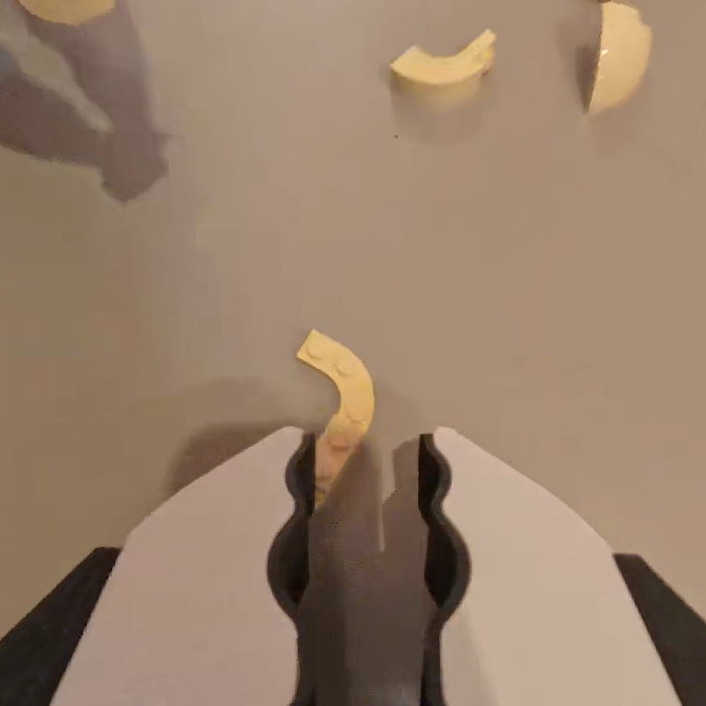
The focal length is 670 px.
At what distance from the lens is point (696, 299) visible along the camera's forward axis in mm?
165

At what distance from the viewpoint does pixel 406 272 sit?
173 millimetres

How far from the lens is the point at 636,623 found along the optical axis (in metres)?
0.078

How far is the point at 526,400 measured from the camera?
15.9 centimetres

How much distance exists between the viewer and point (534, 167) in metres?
0.180
